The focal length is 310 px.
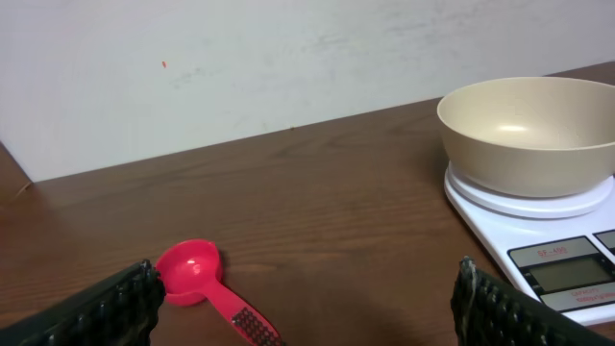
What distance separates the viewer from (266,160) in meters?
0.521

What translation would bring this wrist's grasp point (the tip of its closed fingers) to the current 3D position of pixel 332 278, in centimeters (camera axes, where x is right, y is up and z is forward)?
(2.2, -6.5, 19.9)

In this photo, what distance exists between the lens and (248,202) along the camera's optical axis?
0.426m

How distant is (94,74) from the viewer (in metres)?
0.529

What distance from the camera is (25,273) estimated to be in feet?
1.261

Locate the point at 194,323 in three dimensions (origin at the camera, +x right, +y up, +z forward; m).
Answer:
(-0.104, -0.135, 0.279)

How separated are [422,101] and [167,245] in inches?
20.05

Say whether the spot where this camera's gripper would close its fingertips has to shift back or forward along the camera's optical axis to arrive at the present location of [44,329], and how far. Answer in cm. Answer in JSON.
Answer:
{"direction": "back", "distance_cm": 3.8}

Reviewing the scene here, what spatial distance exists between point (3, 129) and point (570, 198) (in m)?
0.842

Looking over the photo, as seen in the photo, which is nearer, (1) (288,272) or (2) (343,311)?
(2) (343,311)

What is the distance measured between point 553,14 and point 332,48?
15.66 inches

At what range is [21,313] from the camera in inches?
12.94

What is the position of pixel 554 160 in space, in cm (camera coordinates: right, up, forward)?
(18.3, 1.0, 23.1)

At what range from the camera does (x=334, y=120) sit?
1.982ft

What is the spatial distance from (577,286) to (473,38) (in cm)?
47.4

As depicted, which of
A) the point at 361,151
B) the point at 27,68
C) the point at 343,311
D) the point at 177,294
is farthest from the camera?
the point at 27,68

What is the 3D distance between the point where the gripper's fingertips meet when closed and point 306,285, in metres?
0.209

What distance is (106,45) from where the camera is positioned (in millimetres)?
507

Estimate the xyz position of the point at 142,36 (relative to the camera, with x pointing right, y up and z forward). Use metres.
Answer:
(-0.274, 0.225, 0.506)

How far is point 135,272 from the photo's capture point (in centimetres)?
8.6

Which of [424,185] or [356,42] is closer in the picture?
[424,185]

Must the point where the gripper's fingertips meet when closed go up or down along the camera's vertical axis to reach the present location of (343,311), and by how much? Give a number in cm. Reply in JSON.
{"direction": "down", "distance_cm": 8.3}

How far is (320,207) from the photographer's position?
1.275ft

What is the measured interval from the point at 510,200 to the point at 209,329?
0.292 metres

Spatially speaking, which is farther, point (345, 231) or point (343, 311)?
point (345, 231)

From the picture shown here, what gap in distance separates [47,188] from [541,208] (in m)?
0.769

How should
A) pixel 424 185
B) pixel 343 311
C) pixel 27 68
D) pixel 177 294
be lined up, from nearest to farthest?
pixel 343 311
pixel 177 294
pixel 424 185
pixel 27 68
